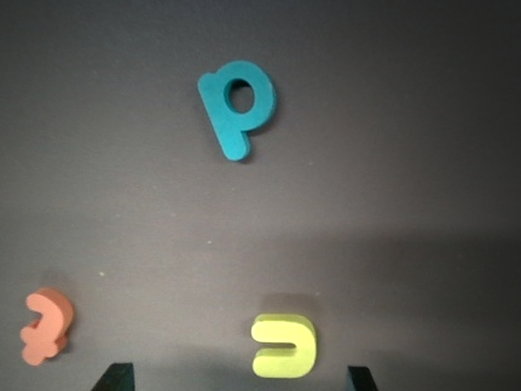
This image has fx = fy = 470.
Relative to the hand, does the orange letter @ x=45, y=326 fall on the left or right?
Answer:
left
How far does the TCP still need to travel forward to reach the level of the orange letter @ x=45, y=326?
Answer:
0.025 m
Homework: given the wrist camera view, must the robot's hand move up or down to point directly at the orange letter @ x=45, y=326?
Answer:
up
